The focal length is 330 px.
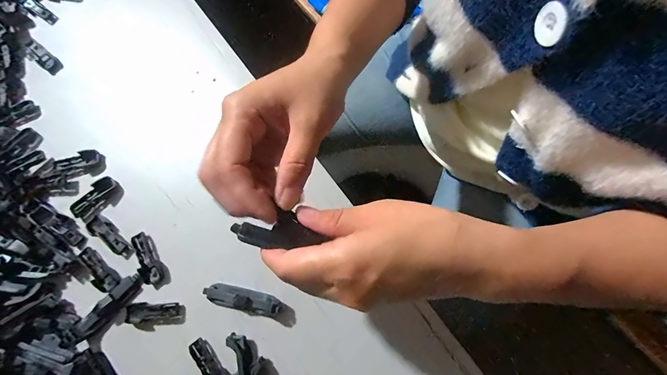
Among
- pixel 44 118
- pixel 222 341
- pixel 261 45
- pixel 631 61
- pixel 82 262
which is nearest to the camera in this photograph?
pixel 631 61

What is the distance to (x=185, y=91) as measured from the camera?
367 millimetres

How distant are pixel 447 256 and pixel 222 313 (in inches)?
8.77

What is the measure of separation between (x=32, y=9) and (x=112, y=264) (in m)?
0.351

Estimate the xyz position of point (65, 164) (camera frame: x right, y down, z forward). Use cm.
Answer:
(-28.6, -2.5, 35.4)

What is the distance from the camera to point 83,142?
36.0cm

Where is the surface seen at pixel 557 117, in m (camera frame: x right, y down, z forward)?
(0.148, -0.046, 0.221)

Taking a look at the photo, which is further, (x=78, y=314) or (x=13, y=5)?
(x=13, y=5)

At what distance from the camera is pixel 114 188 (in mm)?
344

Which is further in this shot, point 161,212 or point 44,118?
point 44,118

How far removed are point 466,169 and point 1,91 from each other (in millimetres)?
545

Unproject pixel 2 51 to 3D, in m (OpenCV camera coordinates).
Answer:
(-0.388, -0.160, 0.389)

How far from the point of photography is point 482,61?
24.4 cm

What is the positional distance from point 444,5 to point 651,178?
0.559 feet

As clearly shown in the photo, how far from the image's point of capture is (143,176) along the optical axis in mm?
348

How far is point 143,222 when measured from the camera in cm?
33.4

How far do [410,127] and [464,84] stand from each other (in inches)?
7.91

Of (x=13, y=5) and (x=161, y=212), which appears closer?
(x=161, y=212)

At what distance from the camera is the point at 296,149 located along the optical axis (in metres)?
0.198

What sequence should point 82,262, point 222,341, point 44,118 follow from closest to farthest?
point 222,341, point 82,262, point 44,118

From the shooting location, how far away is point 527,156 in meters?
0.277

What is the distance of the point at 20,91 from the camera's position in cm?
38.7

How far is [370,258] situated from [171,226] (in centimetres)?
24.0
